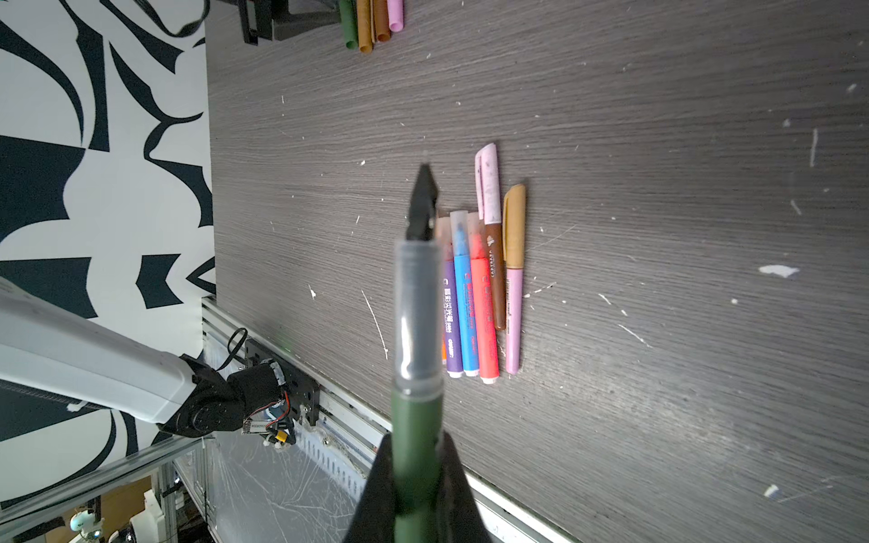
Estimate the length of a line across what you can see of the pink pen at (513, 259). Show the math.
Physical span ≈ 13.7 cm
Edges: (510, 373), (515, 185)
Span in pixels = sqrt((515 - 510)^2 + (373 - 185)^2) = 188 px
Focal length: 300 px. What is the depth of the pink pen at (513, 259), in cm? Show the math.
Distance from the camera = focal length * physical span / span in pixels = 300 * 13.7 / 188 = 21.9 cm
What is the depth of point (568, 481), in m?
0.234
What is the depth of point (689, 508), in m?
0.191
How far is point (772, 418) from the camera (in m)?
0.166
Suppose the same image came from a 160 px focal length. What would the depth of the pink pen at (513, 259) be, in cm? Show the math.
Distance from the camera = focal length * physical span / span in pixels = 160 * 13.7 / 188 = 11.7 cm
